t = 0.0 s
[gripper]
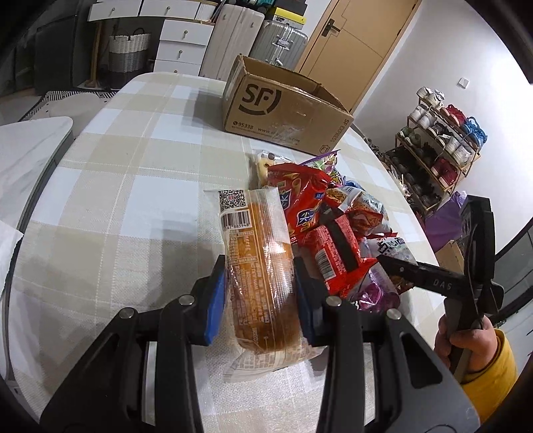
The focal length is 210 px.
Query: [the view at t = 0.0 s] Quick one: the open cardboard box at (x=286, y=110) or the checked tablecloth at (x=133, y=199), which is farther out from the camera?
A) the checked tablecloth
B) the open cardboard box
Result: B
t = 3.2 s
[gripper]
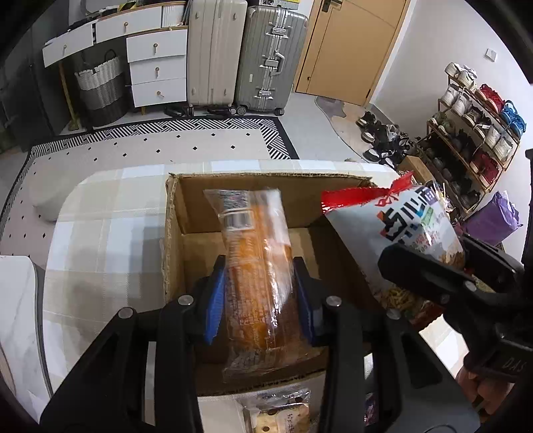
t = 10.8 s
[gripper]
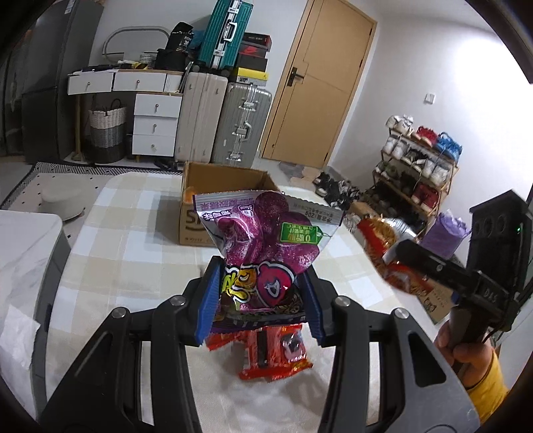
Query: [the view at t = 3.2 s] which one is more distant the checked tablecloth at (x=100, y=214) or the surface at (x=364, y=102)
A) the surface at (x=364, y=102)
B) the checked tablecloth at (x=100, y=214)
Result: A
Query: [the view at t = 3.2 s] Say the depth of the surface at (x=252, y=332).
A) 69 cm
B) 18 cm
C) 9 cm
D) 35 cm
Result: C
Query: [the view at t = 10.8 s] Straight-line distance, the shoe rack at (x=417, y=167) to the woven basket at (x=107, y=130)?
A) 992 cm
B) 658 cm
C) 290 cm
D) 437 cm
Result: C
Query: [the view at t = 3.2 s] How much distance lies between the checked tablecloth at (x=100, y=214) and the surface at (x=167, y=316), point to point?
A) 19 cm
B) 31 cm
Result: B
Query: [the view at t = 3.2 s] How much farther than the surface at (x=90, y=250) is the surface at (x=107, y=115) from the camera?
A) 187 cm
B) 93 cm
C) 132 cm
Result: B
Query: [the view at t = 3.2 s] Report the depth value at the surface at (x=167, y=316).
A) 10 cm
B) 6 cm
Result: B
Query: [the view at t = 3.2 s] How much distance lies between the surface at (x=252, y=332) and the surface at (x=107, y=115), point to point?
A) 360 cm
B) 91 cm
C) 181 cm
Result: C
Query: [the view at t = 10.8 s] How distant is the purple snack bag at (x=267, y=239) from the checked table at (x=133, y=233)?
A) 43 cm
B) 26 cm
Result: A
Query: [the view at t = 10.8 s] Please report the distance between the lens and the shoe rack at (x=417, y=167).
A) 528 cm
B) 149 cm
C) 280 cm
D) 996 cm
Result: B
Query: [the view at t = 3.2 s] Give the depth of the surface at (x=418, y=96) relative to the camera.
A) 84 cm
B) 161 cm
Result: B
